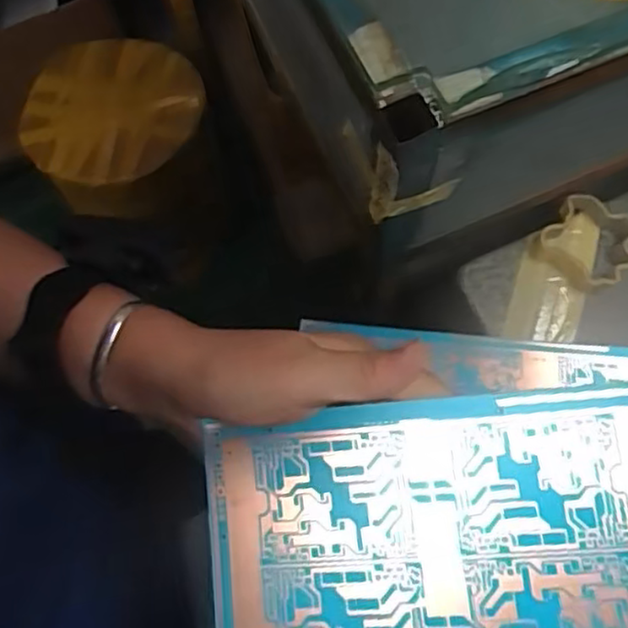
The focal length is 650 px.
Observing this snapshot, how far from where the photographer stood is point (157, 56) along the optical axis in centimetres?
80.4

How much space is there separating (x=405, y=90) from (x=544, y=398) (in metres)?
0.162

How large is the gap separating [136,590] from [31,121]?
57.9 cm

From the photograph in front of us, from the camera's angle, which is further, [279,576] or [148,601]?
[148,601]

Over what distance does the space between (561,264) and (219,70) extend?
0.616 meters

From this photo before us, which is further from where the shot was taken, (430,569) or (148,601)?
(148,601)

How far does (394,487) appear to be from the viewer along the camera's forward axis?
291 millimetres

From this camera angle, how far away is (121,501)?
17.57 inches

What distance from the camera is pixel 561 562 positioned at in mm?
277

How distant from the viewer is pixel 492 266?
1.741 ft

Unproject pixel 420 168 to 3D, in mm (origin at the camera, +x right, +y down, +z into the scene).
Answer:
(58, -80, 344)

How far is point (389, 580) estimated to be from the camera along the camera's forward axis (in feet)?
0.958

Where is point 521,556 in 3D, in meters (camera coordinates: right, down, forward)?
(0.084, 0.095, 0.281)

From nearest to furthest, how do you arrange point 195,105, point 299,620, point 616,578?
point 616,578 → point 299,620 → point 195,105

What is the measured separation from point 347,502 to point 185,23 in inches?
31.40

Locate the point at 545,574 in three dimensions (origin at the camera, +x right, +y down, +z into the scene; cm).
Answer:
(9.3, 10.1, 27.9)

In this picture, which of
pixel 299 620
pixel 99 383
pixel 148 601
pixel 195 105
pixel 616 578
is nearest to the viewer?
pixel 616 578

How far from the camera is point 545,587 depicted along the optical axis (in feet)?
0.915

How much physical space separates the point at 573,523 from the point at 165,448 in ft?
1.029

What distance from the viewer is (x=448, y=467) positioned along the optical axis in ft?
0.939

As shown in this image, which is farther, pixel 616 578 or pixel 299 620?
pixel 299 620

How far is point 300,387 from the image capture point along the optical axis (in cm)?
27.9
